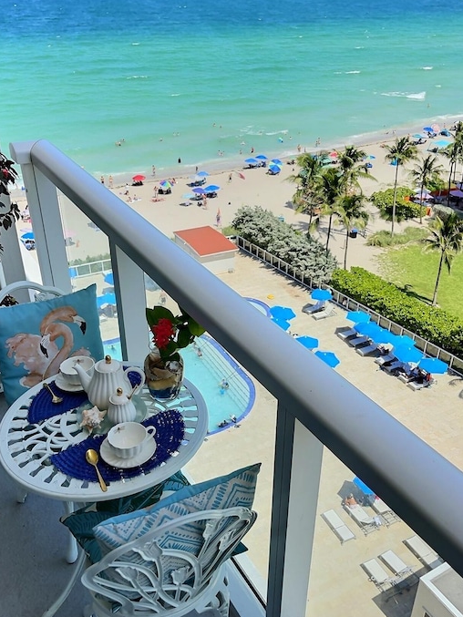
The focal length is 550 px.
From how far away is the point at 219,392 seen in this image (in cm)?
214

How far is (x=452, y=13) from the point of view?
53.6m

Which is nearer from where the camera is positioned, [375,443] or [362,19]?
[375,443]

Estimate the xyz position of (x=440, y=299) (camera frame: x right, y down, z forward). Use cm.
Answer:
(589, -25, 1536)

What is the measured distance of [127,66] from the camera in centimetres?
3278

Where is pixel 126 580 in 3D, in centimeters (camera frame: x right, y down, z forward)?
(-16, 42, 82)

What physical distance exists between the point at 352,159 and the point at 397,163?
3640mm

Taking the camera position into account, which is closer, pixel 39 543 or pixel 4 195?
pixel 39 543

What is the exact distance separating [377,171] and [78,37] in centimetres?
2581

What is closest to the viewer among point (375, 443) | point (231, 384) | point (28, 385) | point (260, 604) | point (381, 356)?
point (375, 443)

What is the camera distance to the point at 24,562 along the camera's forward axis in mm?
1442

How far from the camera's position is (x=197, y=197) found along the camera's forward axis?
1920 cm

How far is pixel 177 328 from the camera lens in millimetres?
1186

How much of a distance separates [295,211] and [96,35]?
27351 mm

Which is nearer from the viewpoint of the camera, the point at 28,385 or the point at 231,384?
the point at 28,385

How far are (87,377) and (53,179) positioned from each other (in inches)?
28.3

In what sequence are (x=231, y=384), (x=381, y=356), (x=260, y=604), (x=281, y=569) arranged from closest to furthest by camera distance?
(x=281, y=569), (x=260, y=604), (x=231, y=384), (x=381, y=356)

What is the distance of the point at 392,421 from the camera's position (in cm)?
62

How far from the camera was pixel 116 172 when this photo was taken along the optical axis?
20.8 m

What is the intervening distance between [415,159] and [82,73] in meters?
19.9

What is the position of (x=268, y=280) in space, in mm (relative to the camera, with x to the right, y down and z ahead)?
(1032, -783, 15262)

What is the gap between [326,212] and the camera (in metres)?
16.7

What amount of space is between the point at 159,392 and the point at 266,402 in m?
0.33
